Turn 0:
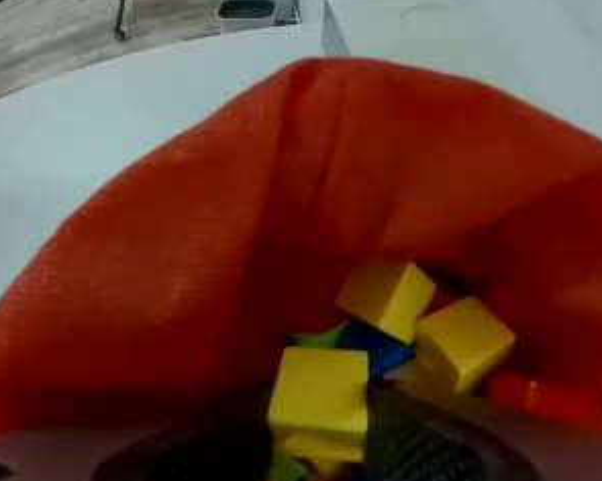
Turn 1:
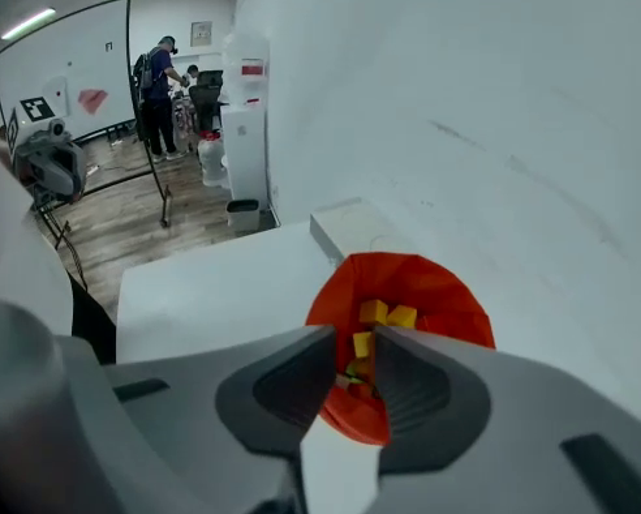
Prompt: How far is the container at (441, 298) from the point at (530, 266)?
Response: Straight line: 130 millimeters.

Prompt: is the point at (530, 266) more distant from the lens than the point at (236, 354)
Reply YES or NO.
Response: YES

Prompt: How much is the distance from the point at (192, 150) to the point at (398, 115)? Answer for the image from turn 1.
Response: About 2970 millimeters, straight-line.

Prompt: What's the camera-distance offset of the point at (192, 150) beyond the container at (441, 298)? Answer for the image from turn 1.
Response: The point at (192, 150) is farther by 2057 millimeters.

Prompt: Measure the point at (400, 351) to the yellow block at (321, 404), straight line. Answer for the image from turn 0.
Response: Around 46 millimeters, point to point.

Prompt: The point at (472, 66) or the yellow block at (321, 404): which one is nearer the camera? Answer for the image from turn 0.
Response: The yellow block at (321, 404).

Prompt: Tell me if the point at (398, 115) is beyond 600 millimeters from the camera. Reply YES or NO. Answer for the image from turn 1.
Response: NO

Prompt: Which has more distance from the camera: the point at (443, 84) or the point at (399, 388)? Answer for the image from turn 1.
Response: The point at (443, 84).

